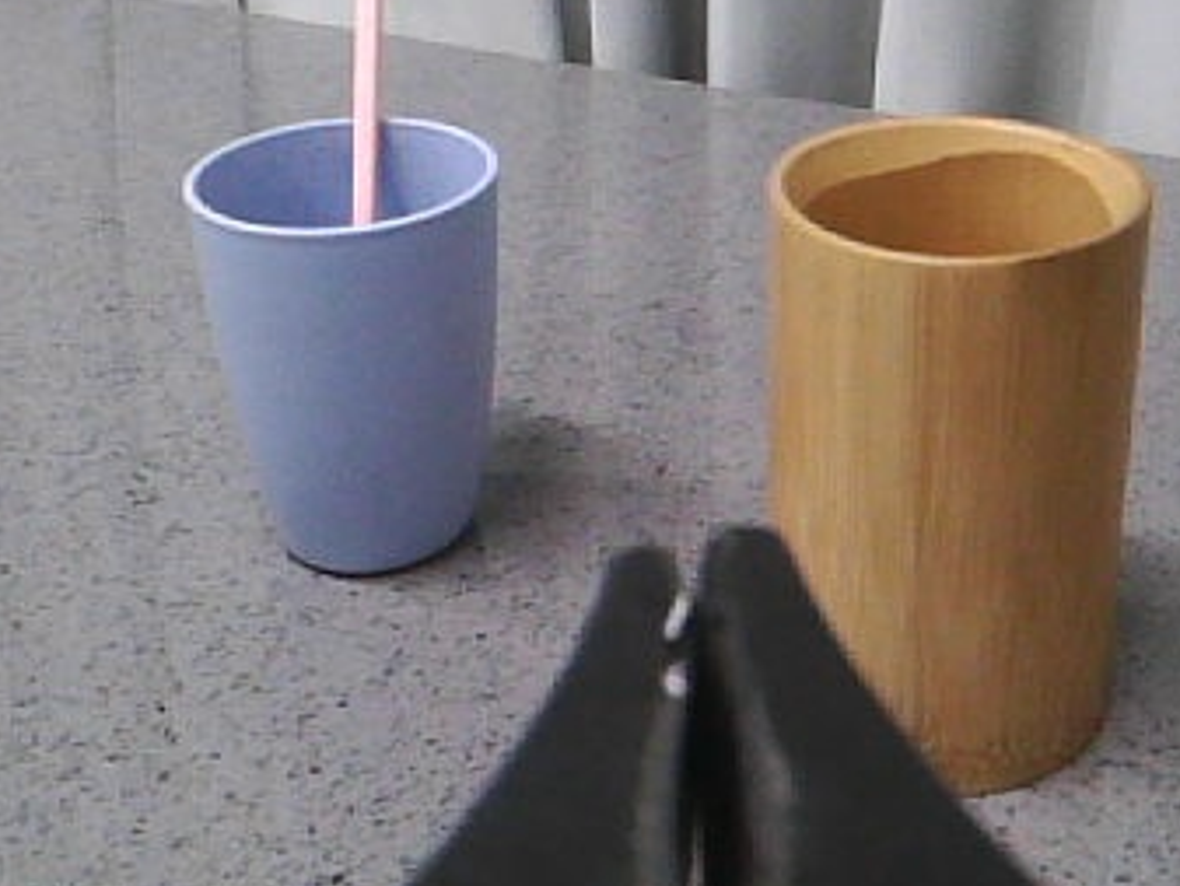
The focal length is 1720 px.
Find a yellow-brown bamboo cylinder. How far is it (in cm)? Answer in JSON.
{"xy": [943, 351], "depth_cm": 33.2}
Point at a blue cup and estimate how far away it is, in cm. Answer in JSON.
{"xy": [351, 327], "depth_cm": 41.2}
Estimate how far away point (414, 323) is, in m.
0.419
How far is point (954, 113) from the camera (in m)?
0.777
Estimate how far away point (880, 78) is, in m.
0.791
